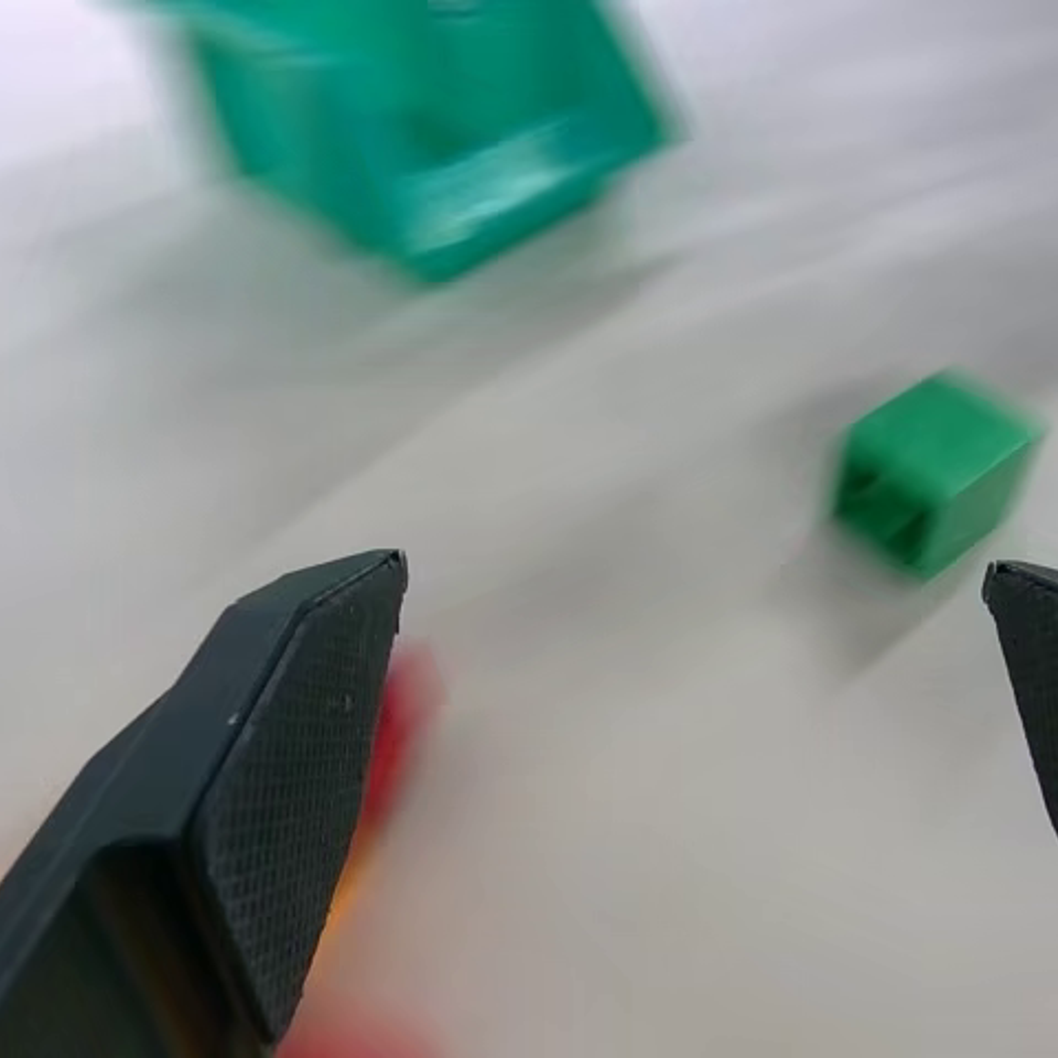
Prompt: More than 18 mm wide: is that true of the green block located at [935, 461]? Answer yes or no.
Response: yes

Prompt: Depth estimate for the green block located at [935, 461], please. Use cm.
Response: 20

